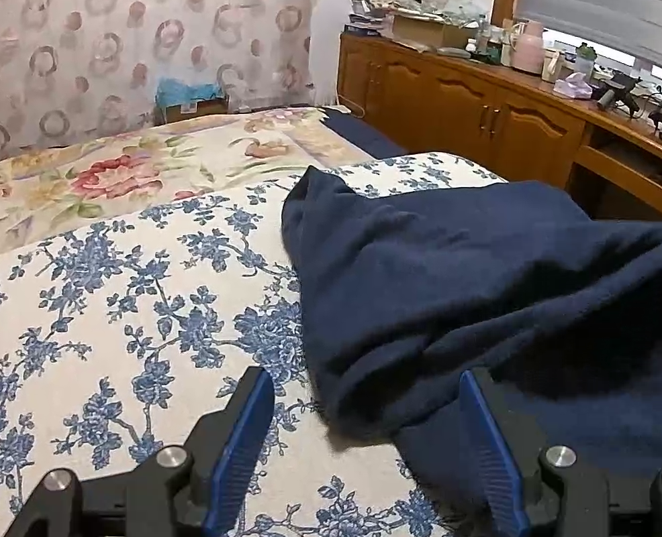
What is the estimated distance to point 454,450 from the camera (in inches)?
6.69

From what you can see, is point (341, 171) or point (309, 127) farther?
point (309, 127)

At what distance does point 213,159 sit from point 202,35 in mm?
1087

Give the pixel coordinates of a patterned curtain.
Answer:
(117, 11)

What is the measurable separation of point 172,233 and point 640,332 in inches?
13.58

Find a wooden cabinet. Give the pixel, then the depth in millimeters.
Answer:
[479,113], 1464 millimeters

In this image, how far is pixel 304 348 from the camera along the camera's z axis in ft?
0.76

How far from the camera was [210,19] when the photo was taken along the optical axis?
1706 millimetres

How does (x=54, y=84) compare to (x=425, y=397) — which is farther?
(x=54, y=84)

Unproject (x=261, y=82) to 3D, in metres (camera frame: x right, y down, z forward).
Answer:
(-0.381, -0.976, 2.009)

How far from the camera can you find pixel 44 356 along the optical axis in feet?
0.71

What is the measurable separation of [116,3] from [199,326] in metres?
1.96

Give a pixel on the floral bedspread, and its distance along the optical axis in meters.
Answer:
[104, 308], 0.256 meters

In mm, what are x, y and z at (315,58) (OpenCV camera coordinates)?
(-108, -1182, 2120)

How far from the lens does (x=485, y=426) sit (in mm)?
85

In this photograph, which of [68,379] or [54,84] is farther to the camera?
[54,84]

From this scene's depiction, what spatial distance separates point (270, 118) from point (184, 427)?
4.486ft

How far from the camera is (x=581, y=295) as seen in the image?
0.17 m

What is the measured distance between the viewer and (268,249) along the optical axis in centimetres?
31.9

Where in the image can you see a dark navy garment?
(479, 286)

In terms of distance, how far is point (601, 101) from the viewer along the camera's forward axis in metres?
1.10
